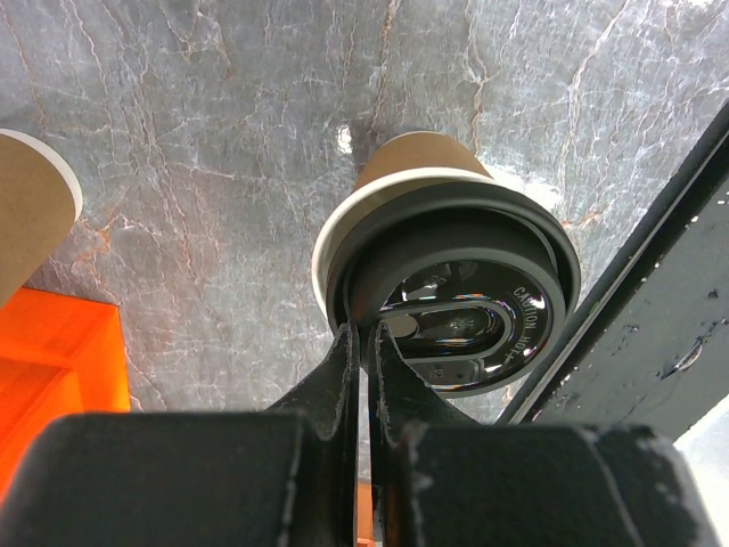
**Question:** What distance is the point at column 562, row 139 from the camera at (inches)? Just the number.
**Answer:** 9

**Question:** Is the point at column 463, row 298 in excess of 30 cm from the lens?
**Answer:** no

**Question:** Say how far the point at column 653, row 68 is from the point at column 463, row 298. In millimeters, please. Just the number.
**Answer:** 160

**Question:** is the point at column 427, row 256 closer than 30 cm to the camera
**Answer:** yes

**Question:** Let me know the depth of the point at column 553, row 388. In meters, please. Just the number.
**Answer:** 0.33

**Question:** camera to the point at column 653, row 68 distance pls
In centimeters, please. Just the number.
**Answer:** 21

